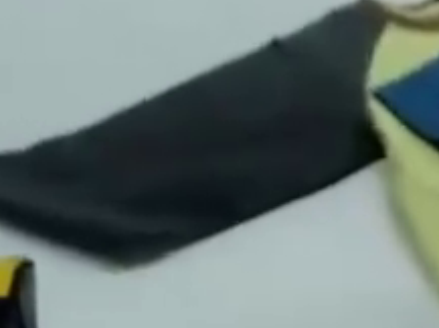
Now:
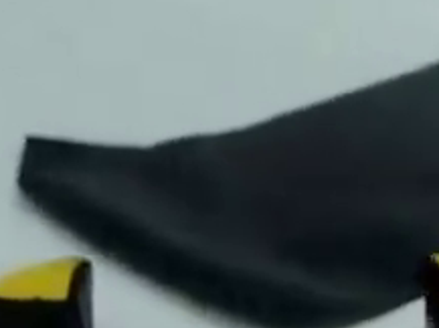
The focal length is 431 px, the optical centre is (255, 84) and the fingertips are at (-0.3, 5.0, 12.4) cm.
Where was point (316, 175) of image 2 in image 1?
[152, 148]
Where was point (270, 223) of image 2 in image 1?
[118, 190]
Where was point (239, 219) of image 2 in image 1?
[94, 188]
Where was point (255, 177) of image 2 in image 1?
[107, 157]
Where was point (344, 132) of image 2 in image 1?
[179, 113]
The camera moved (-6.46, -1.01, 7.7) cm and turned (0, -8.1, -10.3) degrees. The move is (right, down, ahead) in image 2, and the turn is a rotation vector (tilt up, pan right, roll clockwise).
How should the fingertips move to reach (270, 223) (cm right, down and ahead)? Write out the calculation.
Match in image 1: (118, 190)
Lens distortion: too large to triangulate
Depth by eye ≈ 17.4 cm
Right of the camera ≈ 0.6 cm
Down from the camera ≈ 5.8 cm
From the fingertips = (right, down, depth) - fingertips = (0.6, 5.8, 17.4) - (-0.3, 5.0, 12.4) = (0.9, 0.8, 5.0) cm
If I closed now, would that point be between the fingertips? no
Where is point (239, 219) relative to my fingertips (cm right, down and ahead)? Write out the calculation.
Match in image 1: (94, 188)
Lens distortion: too large to triangulate
Depth by eye ≈ 17.2 cm
Right of the camera ≈ -0.7 cm
Down from the camera ≈ 5.6 cm
From the fingertips = (right, down, depth) - fingertips = (-0.7, 5.6, 17.2) - (-0.3, 5.0, 12.4) = (-0.4, 0.6, 4.8) cm
If I closed now, would that point be between the fingertips? no
